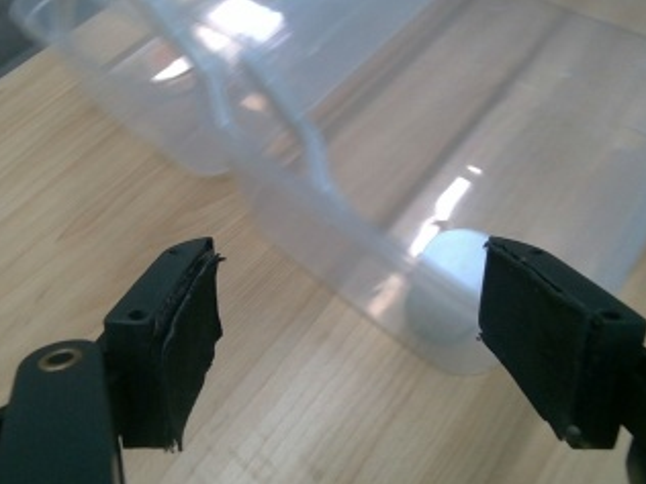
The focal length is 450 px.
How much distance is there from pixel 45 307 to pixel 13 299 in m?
0.024

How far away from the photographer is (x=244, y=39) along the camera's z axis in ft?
1.217

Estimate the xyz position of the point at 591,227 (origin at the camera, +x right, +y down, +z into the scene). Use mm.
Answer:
(159, -8, 268)

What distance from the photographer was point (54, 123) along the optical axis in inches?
13.33

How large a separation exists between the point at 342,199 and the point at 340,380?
11.5 cm

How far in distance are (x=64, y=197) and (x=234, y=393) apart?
0.189 meters

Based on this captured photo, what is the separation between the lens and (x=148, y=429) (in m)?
0.072

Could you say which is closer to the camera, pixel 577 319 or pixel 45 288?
pixel 577 319

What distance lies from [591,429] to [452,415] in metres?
0.159

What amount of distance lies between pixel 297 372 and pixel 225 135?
0.419 feet

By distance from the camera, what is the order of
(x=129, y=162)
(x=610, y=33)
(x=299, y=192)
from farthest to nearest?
(x=610, y=33) → (x=129, y=162) → (x=299, y=192)

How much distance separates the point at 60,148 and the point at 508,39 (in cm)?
35.4

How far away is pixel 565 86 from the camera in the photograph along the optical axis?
12.72 inches

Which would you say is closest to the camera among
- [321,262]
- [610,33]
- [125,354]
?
[125,354]

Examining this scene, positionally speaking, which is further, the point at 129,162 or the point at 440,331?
the point at 129,162

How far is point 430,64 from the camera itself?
0.342 m

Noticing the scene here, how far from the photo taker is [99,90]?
35.3 cm

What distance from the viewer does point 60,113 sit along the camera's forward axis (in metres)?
0.344

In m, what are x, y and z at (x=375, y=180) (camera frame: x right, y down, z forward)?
(0.034, -0.040, 0.294)

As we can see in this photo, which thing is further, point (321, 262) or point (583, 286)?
point (321, 262)

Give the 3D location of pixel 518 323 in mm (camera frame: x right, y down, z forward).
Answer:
(39, 17, 91)

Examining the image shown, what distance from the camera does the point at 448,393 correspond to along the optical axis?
0.751 ft

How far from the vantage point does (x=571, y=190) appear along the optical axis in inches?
11.08
